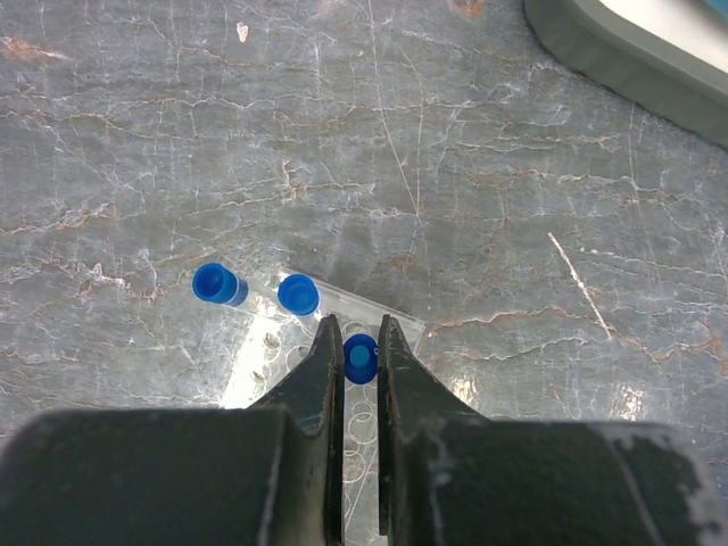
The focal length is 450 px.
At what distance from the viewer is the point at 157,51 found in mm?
236

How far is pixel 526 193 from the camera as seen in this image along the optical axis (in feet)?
0.81

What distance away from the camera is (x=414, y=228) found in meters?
0.24

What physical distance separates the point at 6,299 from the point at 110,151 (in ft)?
0.30

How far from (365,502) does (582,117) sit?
244 mm

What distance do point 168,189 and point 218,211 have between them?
2.9cm

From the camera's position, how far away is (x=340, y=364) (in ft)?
0.35

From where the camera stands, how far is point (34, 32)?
0.760ft

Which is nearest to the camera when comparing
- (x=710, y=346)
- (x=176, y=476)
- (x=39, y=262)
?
(x=176, y=476)

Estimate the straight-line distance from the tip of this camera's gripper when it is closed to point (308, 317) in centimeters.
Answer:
9.0

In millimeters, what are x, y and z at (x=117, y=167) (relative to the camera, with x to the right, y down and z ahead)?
(-133, -56, 232)

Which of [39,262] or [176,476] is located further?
[39,262]

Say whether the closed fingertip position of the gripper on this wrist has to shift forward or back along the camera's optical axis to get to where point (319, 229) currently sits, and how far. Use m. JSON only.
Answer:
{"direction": "forward", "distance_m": 0.089}

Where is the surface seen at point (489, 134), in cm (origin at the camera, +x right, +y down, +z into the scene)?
(6.6, -7.8, 24.6)

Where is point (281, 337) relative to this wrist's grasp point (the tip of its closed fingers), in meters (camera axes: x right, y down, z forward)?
(-0.045, 0.014, 0.085)

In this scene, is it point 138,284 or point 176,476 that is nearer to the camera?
point 176,476

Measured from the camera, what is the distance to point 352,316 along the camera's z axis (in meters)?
0.24

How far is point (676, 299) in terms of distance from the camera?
0.25 m

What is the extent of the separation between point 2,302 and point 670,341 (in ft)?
1.18

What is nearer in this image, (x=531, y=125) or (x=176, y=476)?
(x=176, y=476)

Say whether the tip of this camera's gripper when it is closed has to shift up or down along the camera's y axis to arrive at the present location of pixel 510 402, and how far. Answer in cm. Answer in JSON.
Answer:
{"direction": "down", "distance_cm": 5.1}

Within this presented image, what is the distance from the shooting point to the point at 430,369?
9.47 inches

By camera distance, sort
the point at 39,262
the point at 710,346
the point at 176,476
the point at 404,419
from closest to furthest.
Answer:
the point at 176,476
the point at 404,419
the point at 39,262
the point at 710,346

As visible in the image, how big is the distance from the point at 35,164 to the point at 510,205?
0.25 metres

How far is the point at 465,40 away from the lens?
0.810 feet

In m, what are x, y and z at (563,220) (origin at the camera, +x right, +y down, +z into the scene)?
(0.108, -0.030, 0.248)
